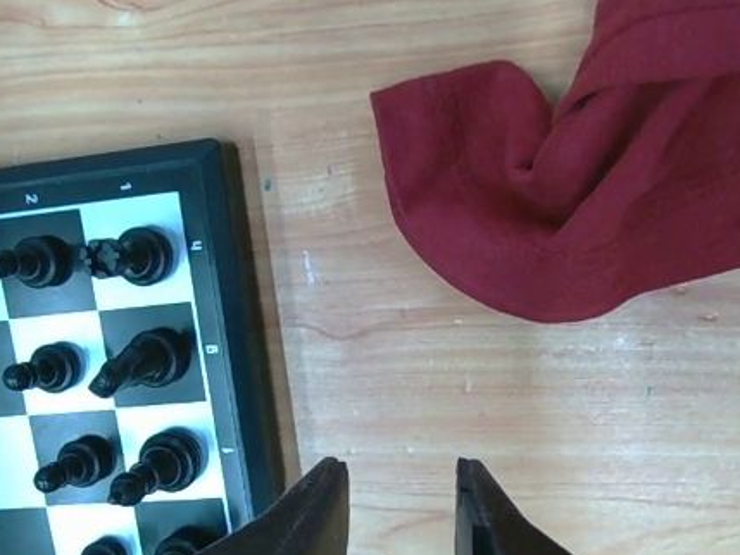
How far is the red cloth at [604, 161] from the end effector fingertips?
a) 3.7 inches
b) 7.1 inches
c) 13.7 inches
d) 26.4 inches
Answer: a)
